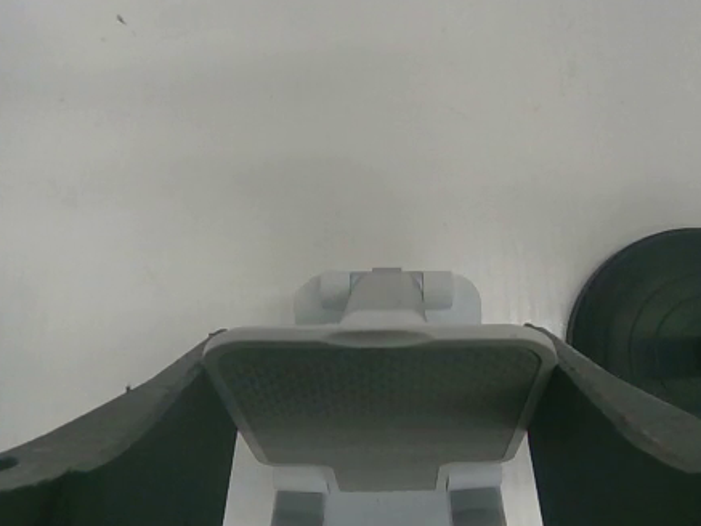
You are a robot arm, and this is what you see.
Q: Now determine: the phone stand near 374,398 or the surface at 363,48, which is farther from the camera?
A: The surface at 363,48.
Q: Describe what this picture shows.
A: A view from above shows a pale folding stand with a grey textured panel between two dark gripper fingers, with part of a dark round object to the right.
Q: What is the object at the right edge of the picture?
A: It is a dark, round, disc-like object that is partly cut off by the edge of the picture.
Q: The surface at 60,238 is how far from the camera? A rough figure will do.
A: 310 millimetres, roughly.
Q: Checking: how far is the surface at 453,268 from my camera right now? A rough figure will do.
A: 286 millimetres, roughly.
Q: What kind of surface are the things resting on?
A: They are on a plain, whitish surface with a few small marks.
